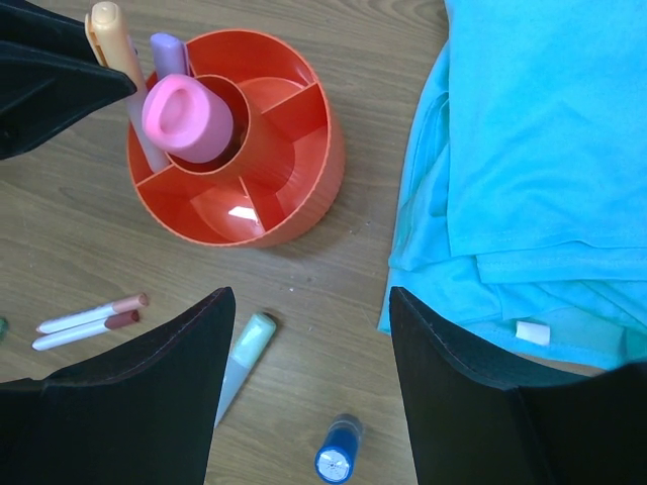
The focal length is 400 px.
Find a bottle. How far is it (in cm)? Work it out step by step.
Location: (338, 452)
Edges: (324, 443), (356, 454)
Size in pixels = sqrt((356 - 324)^2 + (454 - 443)^2) = 34 px
True size: about 2.5 cm
Distance from the camera = focal length * true size / size in pixels = 400 * 2.5 / 34 = 29.4 cm
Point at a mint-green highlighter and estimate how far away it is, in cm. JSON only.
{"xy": [245, 349], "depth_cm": 33.9}
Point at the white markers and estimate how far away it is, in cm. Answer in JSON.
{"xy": [91, 312], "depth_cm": 38.4}
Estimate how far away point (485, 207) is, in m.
0.304
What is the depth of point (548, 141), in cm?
29.5
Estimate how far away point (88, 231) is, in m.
0.399
